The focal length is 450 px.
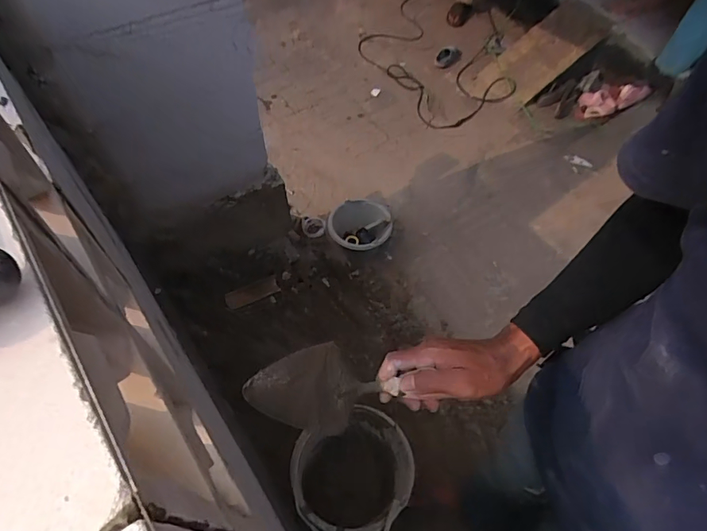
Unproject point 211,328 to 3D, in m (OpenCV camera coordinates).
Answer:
(-0.420, 0.190, 1.357)

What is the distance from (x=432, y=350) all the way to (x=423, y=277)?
1261 millimetres

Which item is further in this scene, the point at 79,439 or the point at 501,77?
the point at 501,77

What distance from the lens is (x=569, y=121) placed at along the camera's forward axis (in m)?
1.919

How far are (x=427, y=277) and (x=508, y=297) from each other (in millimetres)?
298

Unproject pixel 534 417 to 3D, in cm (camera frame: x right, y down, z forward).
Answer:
(23.6, 19.8, 58.3)

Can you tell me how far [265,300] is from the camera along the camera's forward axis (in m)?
1.481

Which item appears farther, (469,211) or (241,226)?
(469,211)

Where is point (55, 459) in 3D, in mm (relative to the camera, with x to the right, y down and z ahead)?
(-109, 71, 166)

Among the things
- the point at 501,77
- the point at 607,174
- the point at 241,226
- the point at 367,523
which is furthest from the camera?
the point at 501,77

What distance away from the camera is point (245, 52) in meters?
1.101

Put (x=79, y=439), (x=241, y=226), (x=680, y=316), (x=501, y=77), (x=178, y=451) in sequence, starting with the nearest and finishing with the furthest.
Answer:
(x=79, y=439) → (x=680, y=316) → (x=178, y=451) → (x=241, y=226) → (x=501, y=77)

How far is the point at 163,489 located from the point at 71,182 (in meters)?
0.897

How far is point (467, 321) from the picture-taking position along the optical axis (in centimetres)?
160.4

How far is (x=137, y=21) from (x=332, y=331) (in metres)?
1.008

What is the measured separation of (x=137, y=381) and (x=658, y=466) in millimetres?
370

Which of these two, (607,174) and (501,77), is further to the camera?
(501,77)

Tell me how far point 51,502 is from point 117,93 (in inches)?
40.62

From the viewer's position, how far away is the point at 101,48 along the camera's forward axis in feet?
2.957

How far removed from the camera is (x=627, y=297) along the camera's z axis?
1.402ft

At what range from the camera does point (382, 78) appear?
2.103m

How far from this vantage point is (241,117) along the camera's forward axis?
49.21 inches

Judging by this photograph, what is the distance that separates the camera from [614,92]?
6.037 feet
